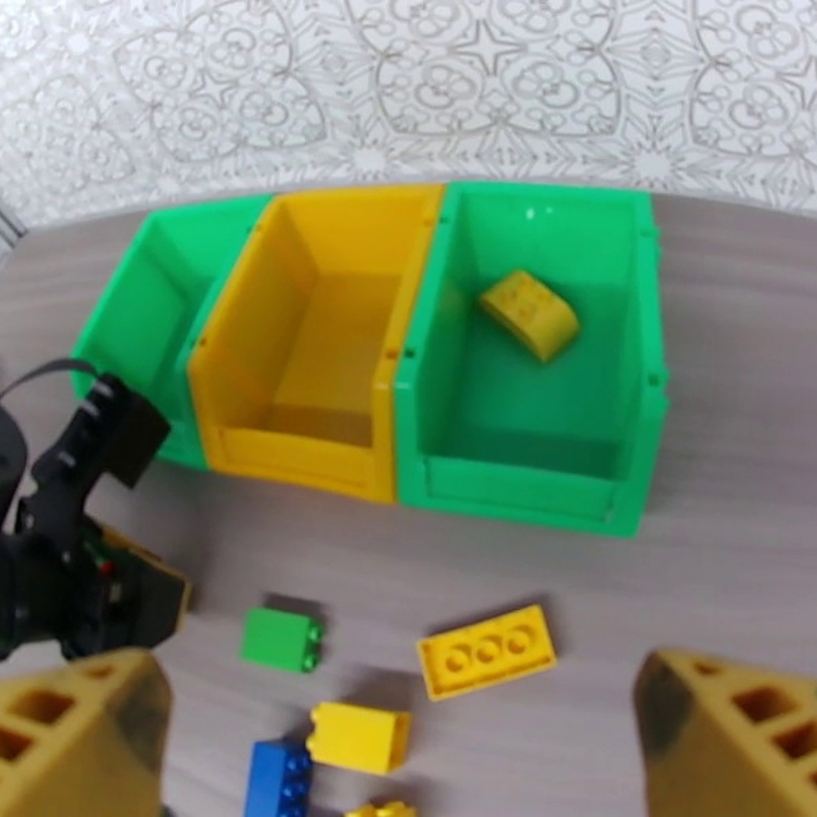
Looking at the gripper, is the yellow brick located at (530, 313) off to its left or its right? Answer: My answer: right.
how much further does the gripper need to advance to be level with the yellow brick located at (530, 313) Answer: About 25.6 centimeters, forward only.
